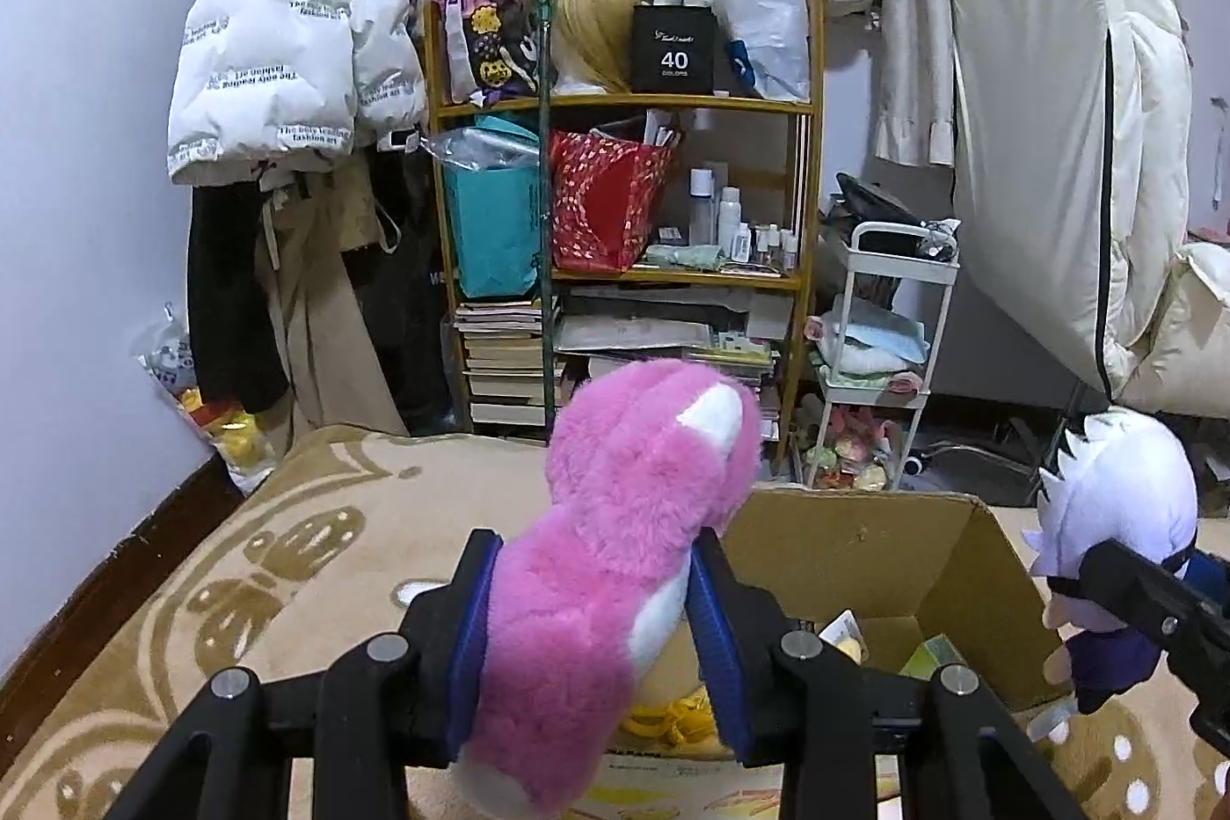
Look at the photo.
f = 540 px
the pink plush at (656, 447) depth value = 100 mm
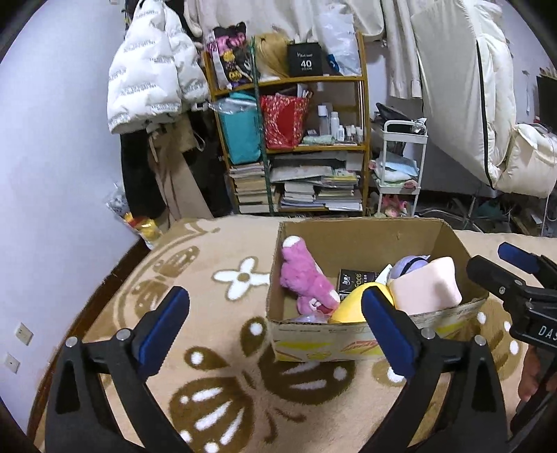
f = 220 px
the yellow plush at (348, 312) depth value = 224 mm
